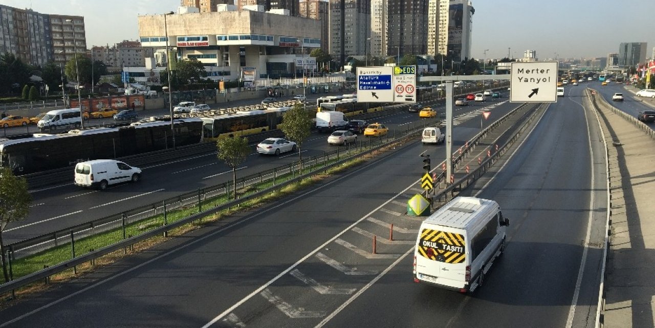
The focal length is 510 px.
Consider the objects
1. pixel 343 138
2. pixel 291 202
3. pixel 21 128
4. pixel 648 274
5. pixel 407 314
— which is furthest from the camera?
pixel 21 128

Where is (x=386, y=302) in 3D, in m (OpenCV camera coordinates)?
(1.57, 3.69, 13.45)

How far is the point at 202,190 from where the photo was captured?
78.3ft

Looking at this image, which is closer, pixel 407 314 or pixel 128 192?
pixel 407 314

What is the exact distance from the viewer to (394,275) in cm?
1537

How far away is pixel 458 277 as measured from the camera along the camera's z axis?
13219mm

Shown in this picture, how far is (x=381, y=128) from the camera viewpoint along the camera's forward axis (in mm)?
51125

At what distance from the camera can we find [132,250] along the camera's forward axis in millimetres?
17453

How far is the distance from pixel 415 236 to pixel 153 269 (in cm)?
953

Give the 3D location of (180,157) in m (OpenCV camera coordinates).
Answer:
(-11.37, -0.54, 39.16)

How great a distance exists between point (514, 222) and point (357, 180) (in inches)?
421

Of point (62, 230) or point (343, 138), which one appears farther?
point (343, 138)

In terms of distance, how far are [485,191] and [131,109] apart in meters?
58.3

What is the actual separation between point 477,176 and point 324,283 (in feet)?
61.4

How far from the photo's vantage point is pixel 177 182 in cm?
3023

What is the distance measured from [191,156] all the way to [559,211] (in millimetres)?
27530

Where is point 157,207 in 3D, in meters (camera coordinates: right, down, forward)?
(-7.67, 1.95, 22.83)

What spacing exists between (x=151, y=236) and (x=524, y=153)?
31693mm

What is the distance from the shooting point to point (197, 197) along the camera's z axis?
25.6 m

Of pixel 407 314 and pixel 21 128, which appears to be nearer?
pixel 407 314

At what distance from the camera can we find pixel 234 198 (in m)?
24.4

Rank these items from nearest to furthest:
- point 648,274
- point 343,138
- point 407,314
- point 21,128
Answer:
point 407,314, point 648,274, point 343,138, point 21,128

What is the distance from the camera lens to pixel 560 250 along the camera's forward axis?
58.0ft
